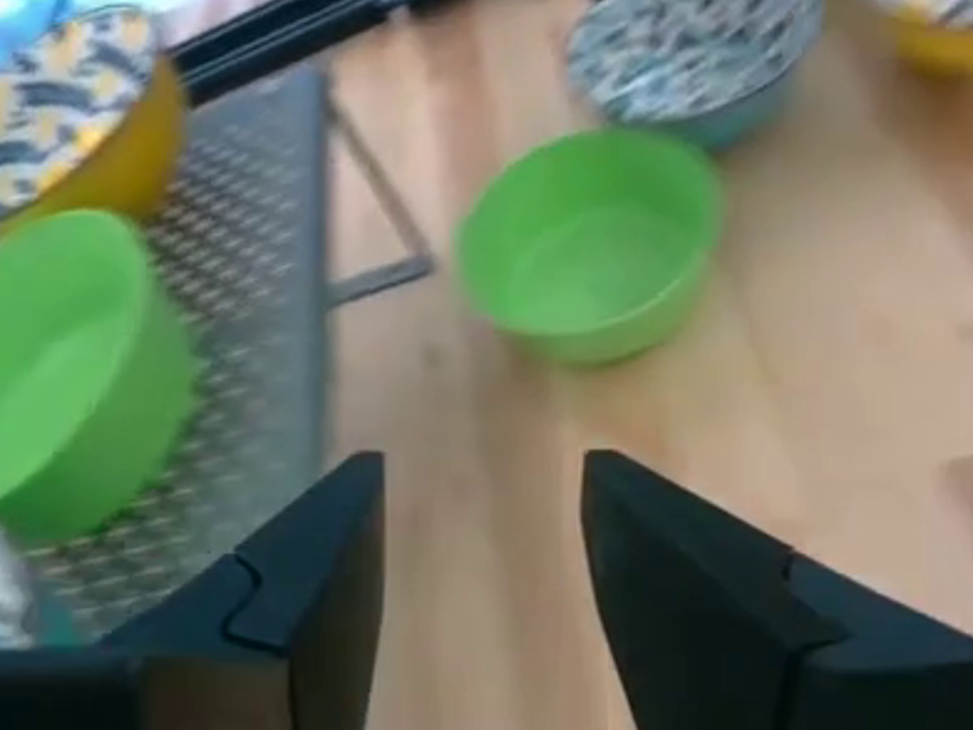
Query: What is the patterned bowl seen at (58, 142)'s position relative to the fingertips, in the tool frame? Answer in cm. Leave out the unit. Positive means right and down and forward.
Result: -16.1, -2.4, +24.9
Query: Measured only along the gripper's pointing direction, how far away from the fingertips is the green bowl seen at (26, 403)? Answer in cm. Leave out the unit.
Result: 18.0
Query: What's the sideways correction so the jaws line up with the green bowl seen at (26, 403)? Answer in cm. Leave out the unit. Use signs: + is right.
Result: -15.7
